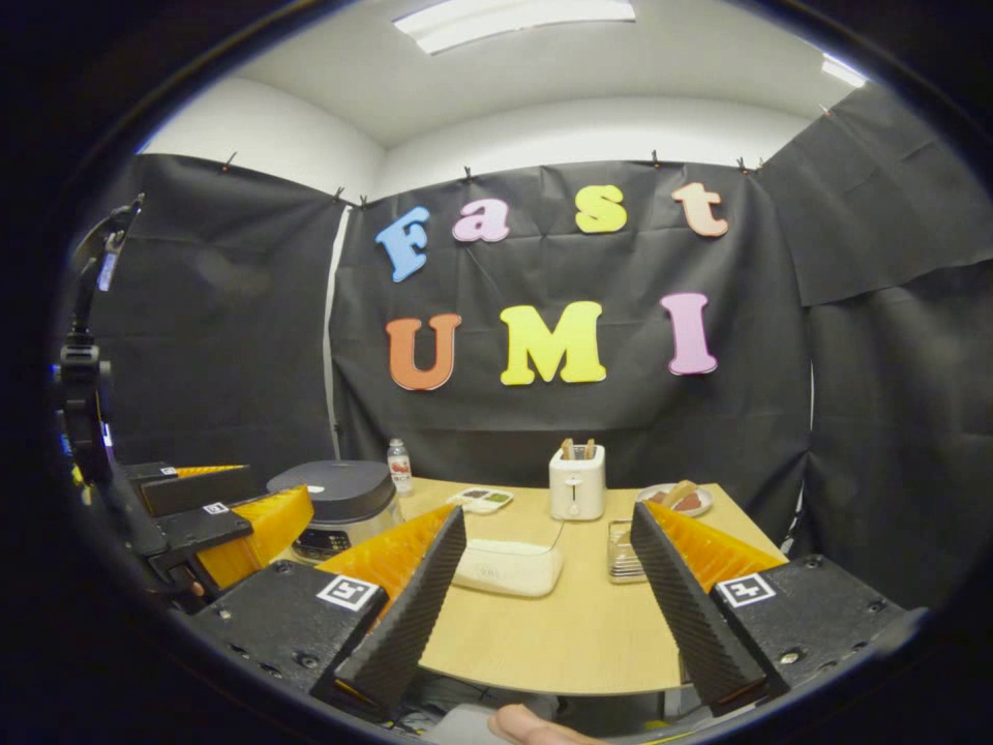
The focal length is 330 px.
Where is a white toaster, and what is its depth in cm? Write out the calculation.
Position in the image: (573, 474)
Edge pixels: (549, 482), (604, 482)
Apparent span = 604 − 549 = 55 px
Actual span ≈ 13.1 cm
Depth = focal length × actual span / apparent span = 330 × 13.1 / 55 = 78.6 cm
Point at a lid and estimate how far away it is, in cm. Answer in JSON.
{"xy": [338, 505], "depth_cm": 36.4}
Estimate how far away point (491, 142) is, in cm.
141.4
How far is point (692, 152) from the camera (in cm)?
113.2
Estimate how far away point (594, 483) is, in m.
0.743
